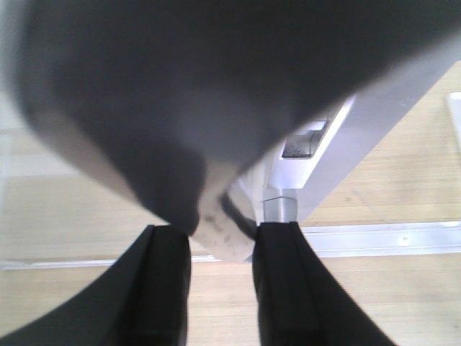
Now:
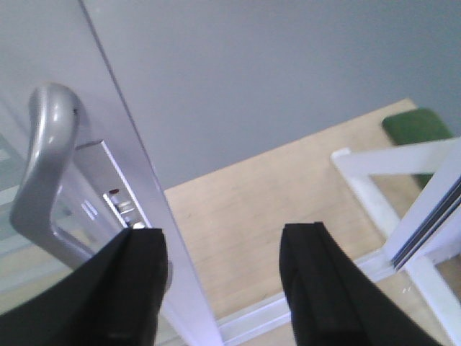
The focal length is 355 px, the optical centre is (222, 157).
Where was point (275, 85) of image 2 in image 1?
out of view
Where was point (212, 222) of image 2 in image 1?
hidden
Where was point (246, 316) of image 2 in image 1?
hidden
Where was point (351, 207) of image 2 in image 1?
[450, 164]
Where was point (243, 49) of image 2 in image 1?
out of view
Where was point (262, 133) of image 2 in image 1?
hidden
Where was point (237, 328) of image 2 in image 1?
hidden
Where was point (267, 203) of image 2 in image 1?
hidden
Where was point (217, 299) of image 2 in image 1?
hidden
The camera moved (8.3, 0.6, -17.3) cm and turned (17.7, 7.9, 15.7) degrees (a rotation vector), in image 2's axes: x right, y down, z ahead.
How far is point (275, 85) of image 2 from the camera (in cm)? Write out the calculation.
Same point in image 1: out of view, so can't triangulate
Depth ≈ 164.9 cm
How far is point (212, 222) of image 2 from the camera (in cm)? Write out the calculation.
Same point in image 1: hidden, so can't triangulate
Depth ≈ 126.6 cm
